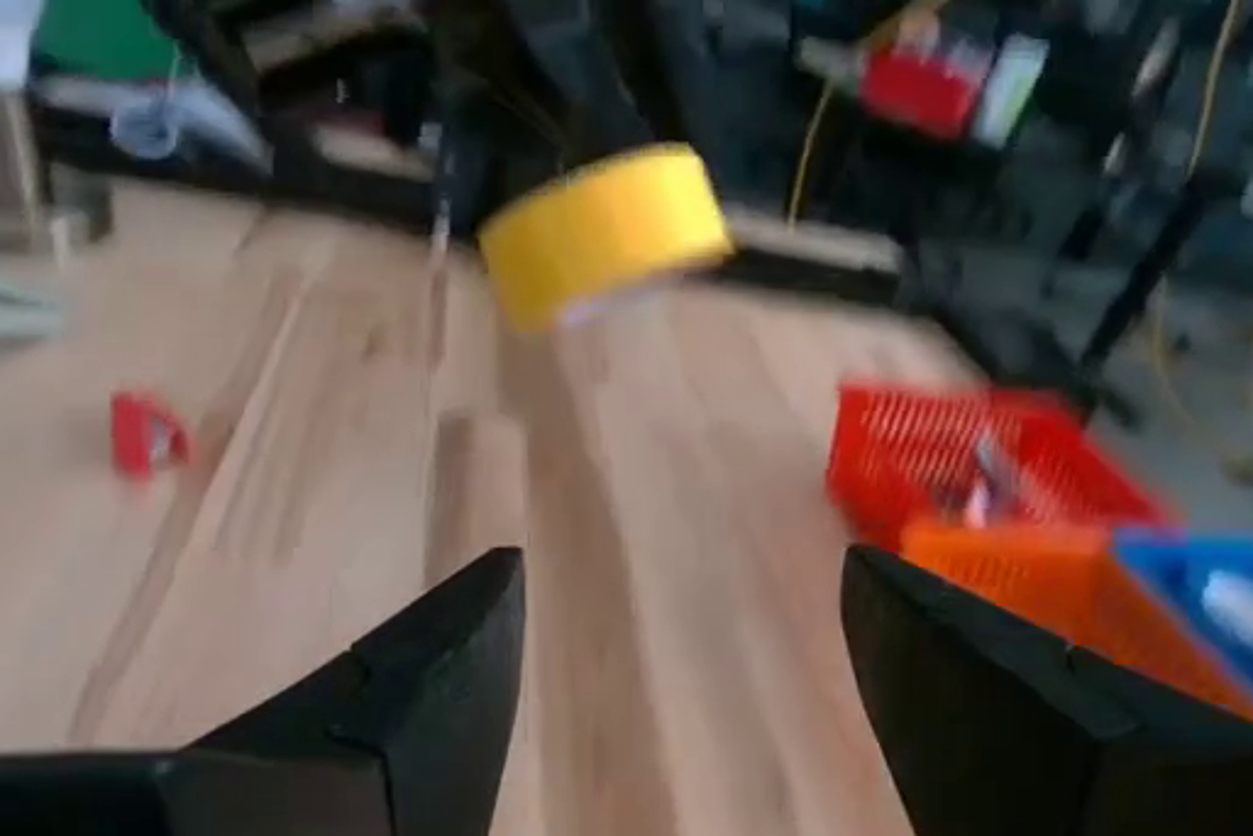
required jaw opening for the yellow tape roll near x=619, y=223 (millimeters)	29
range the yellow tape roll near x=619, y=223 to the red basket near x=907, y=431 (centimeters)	30
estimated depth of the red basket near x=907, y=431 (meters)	0.44
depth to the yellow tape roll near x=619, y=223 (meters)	0.19
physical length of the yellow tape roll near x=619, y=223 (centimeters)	6
